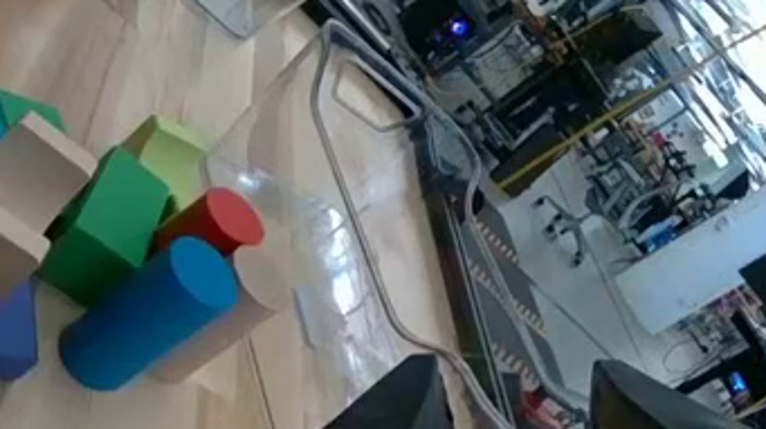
To grab the red cylinder near (x=219, y=216) from the side while staying clear of the pale unpainted wooden block near (x=32, y=171), approach from its right or left side, camera's view?
(A) left (B) right
B
On a mirror-reversed display of this view, which side of the red cylinder near (x=219, y=216) would the pale unpainted wooden block near (x=32, y=171) show up on, right or left?
(A) right (B) left
A
